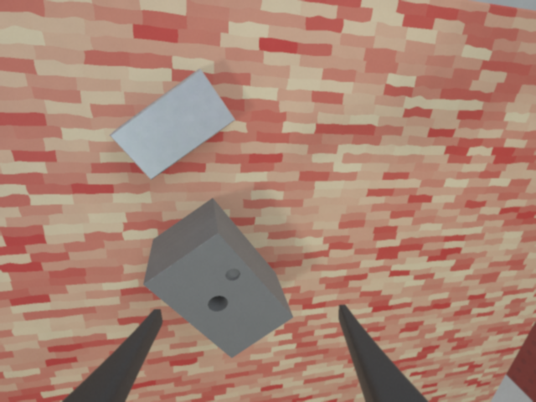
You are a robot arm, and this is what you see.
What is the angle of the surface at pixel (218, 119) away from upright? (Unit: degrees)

around 90 deg

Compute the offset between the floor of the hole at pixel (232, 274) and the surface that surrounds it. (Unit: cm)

around 0.3 centimetres

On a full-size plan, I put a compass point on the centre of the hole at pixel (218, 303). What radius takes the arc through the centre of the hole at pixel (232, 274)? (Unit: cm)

around 2.7 centimetres

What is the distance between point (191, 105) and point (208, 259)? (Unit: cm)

around 10.0 centimetres

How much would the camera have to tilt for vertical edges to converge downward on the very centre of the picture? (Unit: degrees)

around 28 deg

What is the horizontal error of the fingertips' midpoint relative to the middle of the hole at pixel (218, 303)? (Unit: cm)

around 6.4 centimetres

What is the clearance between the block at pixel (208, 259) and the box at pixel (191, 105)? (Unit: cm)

around 4.5 centimetres

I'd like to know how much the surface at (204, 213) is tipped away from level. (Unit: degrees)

around 90 deg

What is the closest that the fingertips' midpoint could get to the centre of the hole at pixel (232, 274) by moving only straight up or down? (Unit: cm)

around 3.9 centimetres

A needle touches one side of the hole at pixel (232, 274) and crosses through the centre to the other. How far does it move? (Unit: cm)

around 1.0 centimetres

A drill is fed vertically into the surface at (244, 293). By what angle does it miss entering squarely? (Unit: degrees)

around 0 deg

